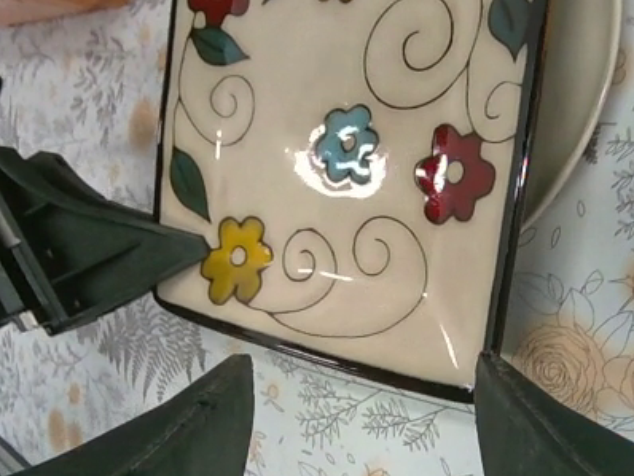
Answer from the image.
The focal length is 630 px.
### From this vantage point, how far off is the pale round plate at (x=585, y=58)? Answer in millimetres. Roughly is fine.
approximately 237 mm

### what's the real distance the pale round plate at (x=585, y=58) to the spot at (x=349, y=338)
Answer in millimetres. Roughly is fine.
approximately 146 mm

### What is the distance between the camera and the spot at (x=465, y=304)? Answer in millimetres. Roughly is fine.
approximately 228 mm

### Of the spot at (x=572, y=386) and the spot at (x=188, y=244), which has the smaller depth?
the spot at (x=572, y=386)

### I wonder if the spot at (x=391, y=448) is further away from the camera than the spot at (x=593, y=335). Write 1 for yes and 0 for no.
1

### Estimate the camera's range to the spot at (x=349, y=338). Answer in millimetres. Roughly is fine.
approximately 265 mm

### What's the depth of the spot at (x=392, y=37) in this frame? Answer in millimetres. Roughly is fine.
approximately 263 mm

